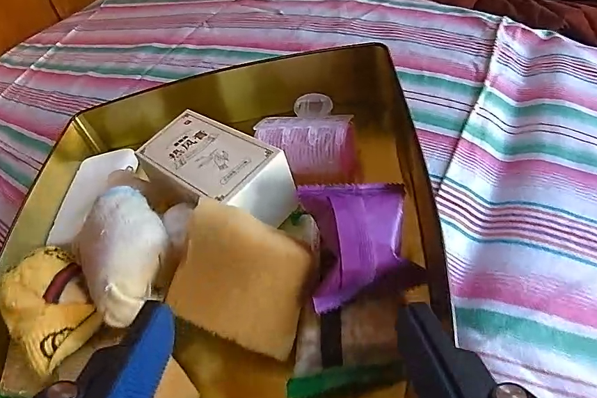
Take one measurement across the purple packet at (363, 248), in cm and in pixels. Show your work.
Actual span ≈ 5.2 cm
Opposite edges: (354, 184), (370, 293)
Apparent span = √((370 - 354)² + (293 - 184)²) = 110 px
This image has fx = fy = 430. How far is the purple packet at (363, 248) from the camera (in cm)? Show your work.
Distance from the camera = focal length · actual span / apparent span = 430 · 5.2 / 110 = 20.3 cm
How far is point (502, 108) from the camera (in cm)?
29.7
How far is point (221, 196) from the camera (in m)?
0.228
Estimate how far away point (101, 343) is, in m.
0.205
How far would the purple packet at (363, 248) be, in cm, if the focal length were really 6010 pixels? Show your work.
Distance from the camera = focal length · actual span / apparent span = 6010 · 5.2 / 110 = 284.1 cm
